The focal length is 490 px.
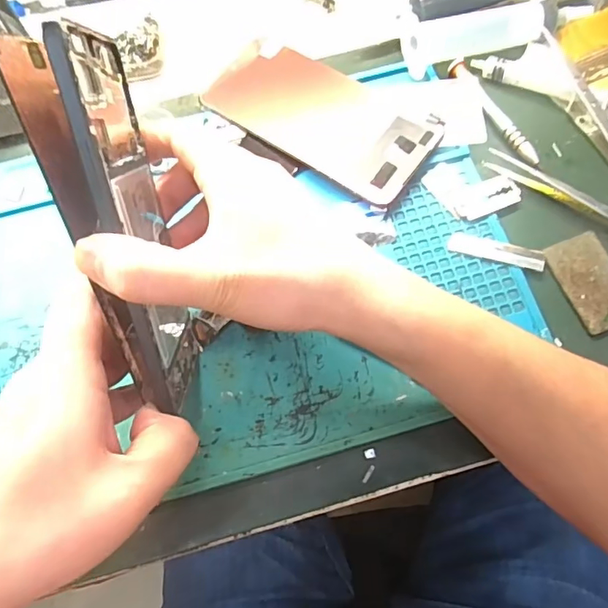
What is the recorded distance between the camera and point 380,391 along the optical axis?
277 mm

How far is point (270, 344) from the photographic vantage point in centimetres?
29.6

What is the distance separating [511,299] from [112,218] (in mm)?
220

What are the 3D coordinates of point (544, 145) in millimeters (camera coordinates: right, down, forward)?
(163, -107, 329)

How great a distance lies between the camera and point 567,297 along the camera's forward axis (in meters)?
0.285

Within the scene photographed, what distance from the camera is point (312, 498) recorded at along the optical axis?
0.262m

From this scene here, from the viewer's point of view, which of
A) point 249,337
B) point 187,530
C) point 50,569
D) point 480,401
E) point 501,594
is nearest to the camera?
point 50,569

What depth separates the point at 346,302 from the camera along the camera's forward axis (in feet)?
0.662

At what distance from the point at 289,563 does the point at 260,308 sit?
363 millimetres

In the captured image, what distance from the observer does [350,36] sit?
0.382m

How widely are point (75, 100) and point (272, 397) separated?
0.172 m

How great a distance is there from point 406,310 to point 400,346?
0.052 ft

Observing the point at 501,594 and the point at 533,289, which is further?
the point at 501,594

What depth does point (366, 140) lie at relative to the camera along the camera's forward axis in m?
0.331

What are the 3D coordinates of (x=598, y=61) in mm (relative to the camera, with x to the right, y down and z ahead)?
(205, -168, 337)

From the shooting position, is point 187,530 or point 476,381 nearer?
point 476,381

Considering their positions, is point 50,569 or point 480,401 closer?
point 50,569

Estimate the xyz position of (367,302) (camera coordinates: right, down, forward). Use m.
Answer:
(0.026, 0.000, 0.201)

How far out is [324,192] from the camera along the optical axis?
328 mm

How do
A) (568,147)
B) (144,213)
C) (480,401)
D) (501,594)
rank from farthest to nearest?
(501,594), (568,147), (144,213), (480,401)

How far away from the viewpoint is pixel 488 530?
1.540 ft

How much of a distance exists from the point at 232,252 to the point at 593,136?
27.1 cm

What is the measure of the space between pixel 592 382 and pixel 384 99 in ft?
0.769
